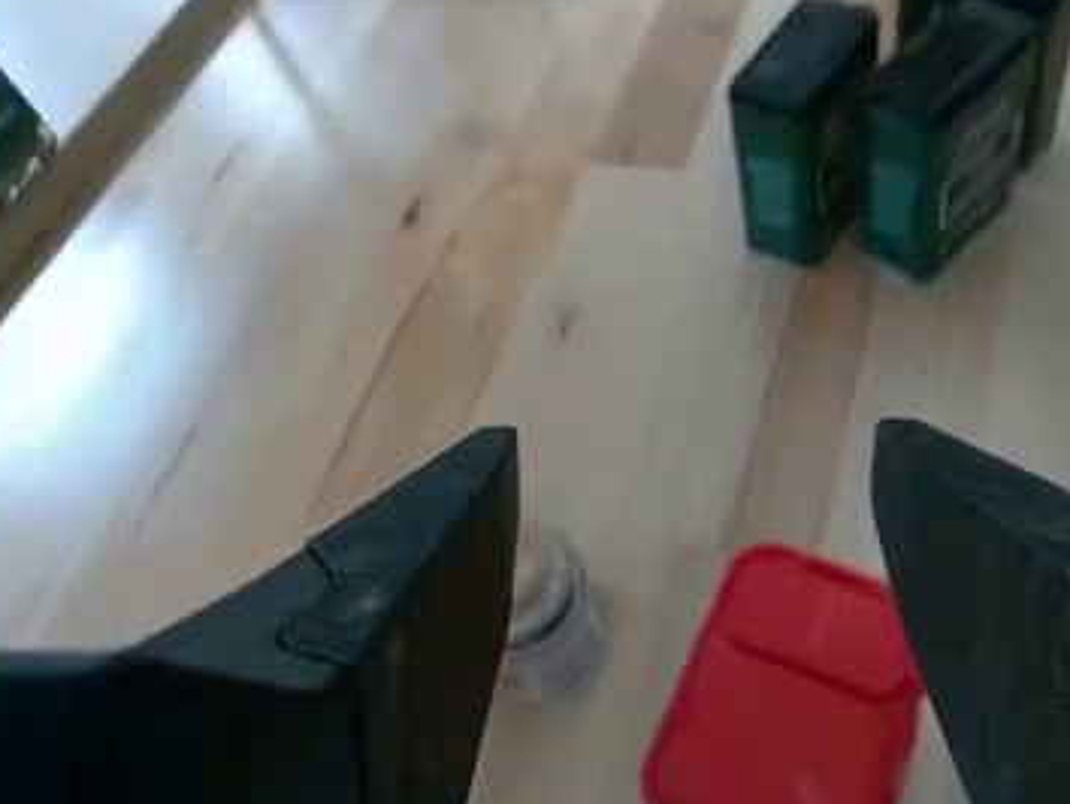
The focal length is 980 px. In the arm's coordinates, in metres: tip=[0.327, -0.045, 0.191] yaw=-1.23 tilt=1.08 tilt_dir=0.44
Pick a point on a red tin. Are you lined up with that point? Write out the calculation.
Red tin: pixel (787, 690)
Going straight down, the gripper lands at: (754, 773)
Gap right in the picture ≈ 0.009 m
Gap up in the picture ≈ 0.015 m
Picture right, in the arm's axes = (cos(yaw), sin(yaw)) = (cos(-1.23), sin(-1.23)) = (0.334, -0.942)
Picture up, in the arm's axes = (-sin(yaw), cos(yaw)) = (0.942, 0.334)
Move = gap right * picture right + gap up * picture up = 0.009 * (0.334, -0.942) + 0.015 * (0.942, 0.334) = (0.017, -0.003) m
Target = tip + move = (0.327, -0.045) + (0.017, -0.003) = (0.344, -0.048) m
Length of the move = sqrt(0.017^2 + (-0.003)^2) = 0.017 m
Lined up (within 0.02 m)? 0.017 < 0.02, so yes
